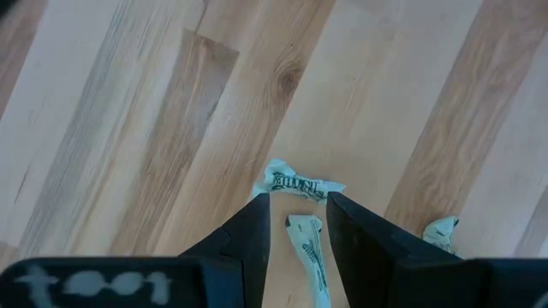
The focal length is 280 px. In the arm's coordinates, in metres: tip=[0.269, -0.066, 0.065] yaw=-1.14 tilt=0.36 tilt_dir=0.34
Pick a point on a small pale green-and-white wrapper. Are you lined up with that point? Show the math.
Small pale green-and-white wrapper: pixel (284, 180)
Going straight down, the gripper lands at: (288, 187)
Error right in the image ~ -0.002 m
Error up in the image ~ 0.004 m
Image right, in the arm's axes = (cos(yaw), sin(yaw)) = (cos(-1.14), sin(-1.14)) = (0.418, -0.909)
Image up, in the arm's axes = (-sin(yaw), cos(yaw)) = (0.909, 0.418)
Move = error right * image right + error up * image up = -0.002 * (0.418, -0.909) + 0.004 * (0.909, 0.418) = (0.003, 0.003) m
New position = tip + move = (0.269, -0.066) + (0.003, 0.003) = (0.272, -0.063) m
Length of the move = sqrt(0.003**2 + 0.003**2) = 0.004 m
Lined up (within 0.02 m)? 0.004 < 0.02, so yes
